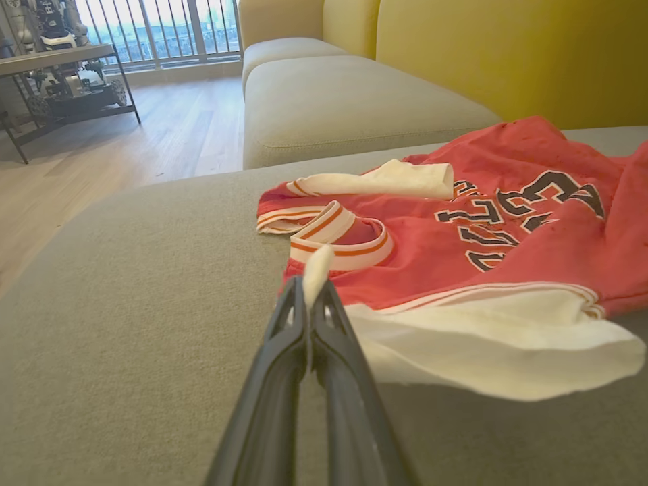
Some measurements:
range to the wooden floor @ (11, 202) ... 1.21 m
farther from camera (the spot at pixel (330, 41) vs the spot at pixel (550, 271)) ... The spot at pixel (330, 41)
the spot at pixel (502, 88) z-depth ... 0.73 m
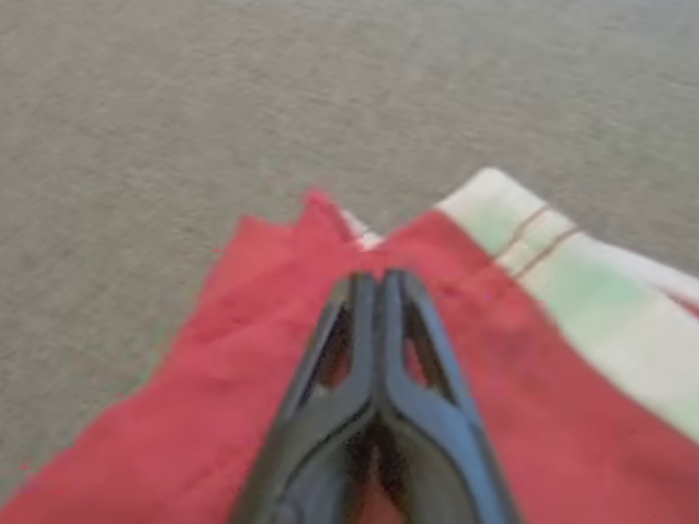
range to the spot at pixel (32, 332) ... 0.17 m
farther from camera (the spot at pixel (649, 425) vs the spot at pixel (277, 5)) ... The spot at pixel (277, 5)
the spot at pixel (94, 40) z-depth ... 0.24 m
